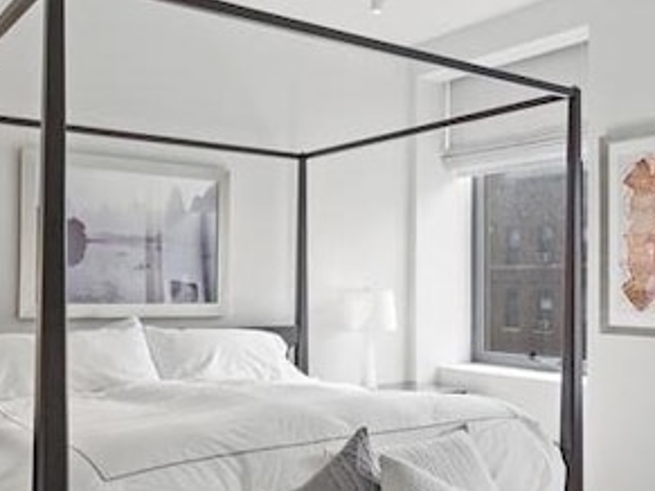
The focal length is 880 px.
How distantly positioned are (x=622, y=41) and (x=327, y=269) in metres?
1.99

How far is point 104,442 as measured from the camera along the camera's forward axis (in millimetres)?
2329

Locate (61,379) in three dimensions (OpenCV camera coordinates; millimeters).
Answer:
(-617, 316, 2077)

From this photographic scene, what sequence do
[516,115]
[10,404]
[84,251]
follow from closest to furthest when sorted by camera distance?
1. [10,404]
2. [84,251]
3. [516,115]

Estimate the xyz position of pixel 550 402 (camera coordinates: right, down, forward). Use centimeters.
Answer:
(121, 84, 464)

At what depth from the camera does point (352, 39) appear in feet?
8.38

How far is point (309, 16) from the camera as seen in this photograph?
5.01 m

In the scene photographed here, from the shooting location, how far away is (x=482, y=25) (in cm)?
501

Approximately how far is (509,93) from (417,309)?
4.54ft

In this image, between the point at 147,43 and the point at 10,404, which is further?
the point at 147,43

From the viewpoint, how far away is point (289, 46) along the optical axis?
505 cm

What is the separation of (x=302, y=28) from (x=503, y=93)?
2.96m

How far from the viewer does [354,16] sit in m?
4.97

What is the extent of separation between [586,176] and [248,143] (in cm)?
179

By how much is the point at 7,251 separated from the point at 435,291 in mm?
2534

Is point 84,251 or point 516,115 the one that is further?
point 516,115

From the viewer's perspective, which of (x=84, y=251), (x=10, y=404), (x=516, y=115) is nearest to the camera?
(x=10, y=404)

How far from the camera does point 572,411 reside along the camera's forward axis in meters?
2.98

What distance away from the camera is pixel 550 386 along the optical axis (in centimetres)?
466

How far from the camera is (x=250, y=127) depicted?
4867mm

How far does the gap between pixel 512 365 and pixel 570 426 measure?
228 cm

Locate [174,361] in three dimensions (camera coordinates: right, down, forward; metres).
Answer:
(-0.69, 0.53, 4.04)

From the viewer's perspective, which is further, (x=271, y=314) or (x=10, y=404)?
(x=271, y=314)
